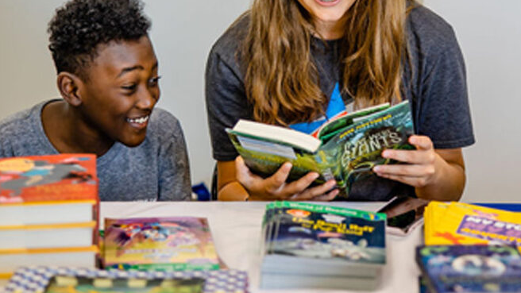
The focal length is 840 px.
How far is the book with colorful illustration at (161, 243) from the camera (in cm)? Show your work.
Endpoints: (101, 243), (213, 243)
True size ≈ 19.5 cm
Size in pixels = 213 - 101 = 112 px
Depth = focal length × true size / size in pixels = 840 × 19.5 / 112 = 146.2 cm
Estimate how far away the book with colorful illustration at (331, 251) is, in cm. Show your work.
Endpoints: (261, 245), (386, 245)
True size ≈ 20.9 cm
Size in pixels = 386 - 261 = 125 px
Depth = focal length × true size / size in pixels = 840 × 20.9 / 125 = 140.4 cm
